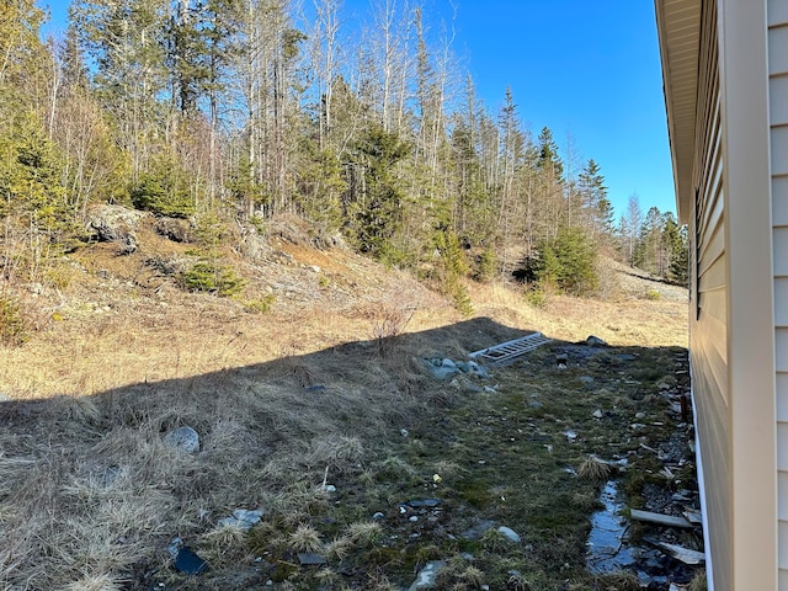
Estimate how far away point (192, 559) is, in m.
2.34
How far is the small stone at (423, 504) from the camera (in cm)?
302.5
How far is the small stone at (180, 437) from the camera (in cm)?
346.5
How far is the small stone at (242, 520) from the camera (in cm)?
273.5
